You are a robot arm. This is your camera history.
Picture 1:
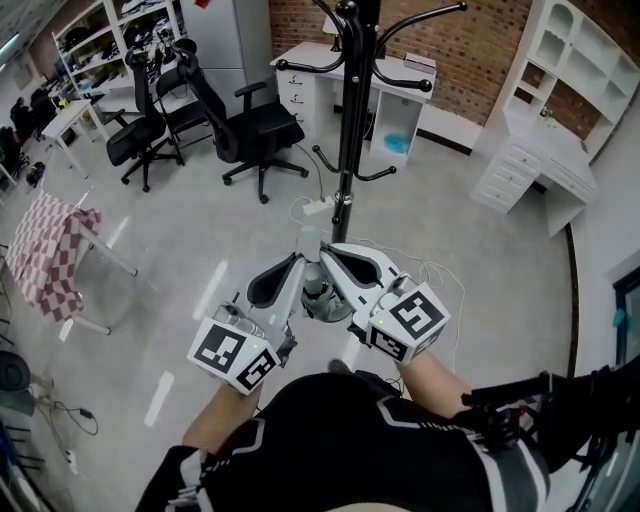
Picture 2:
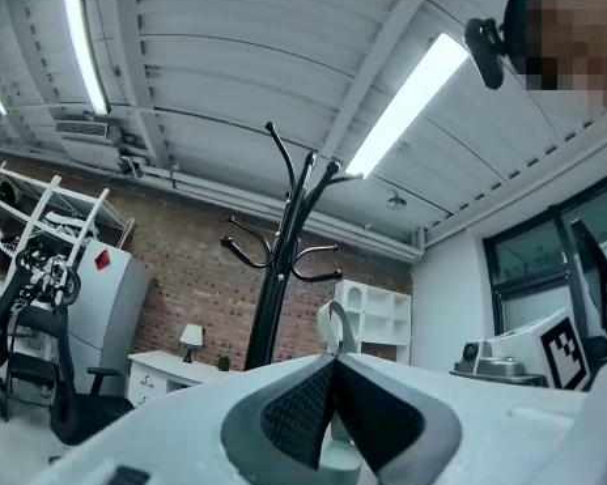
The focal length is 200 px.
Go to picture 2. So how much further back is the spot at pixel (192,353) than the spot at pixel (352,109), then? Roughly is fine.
Close to 0.5 m.
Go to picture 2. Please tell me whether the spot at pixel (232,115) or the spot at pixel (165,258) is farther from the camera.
The spot at pixel (165,258) is the farther one.
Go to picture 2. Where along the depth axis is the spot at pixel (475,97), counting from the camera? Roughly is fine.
1.0 m or so.
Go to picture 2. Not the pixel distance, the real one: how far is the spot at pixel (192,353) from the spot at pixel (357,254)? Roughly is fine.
The distance is about 2.3 m.
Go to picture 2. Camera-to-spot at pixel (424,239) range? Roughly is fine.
Roughly 2.5 m.
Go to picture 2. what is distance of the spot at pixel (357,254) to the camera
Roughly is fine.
About 2.7 m from the camera.
